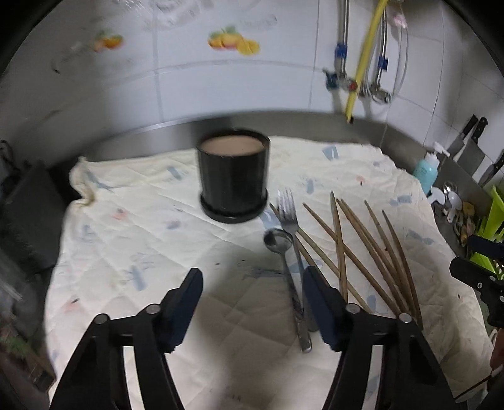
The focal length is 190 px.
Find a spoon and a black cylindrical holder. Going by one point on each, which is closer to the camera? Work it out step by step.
Spoon: pixel (277, 239), depth ~ 27.3 cm
Black cylindrical holder: pixel (233, 181), depth ~ 24.5 cm
Depths: 24.5 < 27.3
Closer: black cylindrical holder
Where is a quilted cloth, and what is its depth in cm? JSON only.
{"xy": [139, 229], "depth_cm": 27.5}
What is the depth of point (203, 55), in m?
0.259
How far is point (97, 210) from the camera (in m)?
0.299
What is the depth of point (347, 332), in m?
0.064
